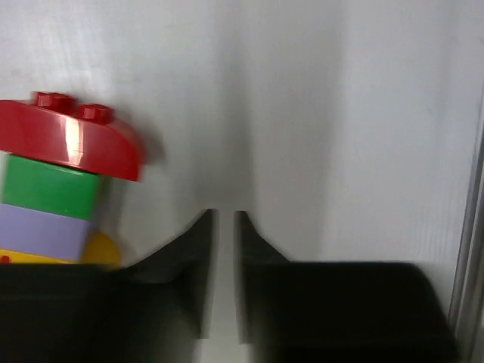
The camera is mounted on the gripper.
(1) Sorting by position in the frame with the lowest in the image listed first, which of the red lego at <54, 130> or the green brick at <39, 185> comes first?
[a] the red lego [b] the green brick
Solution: [b] the green brick
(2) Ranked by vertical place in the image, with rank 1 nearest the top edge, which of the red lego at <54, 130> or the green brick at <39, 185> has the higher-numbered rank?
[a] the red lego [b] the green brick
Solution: [b] the green brick
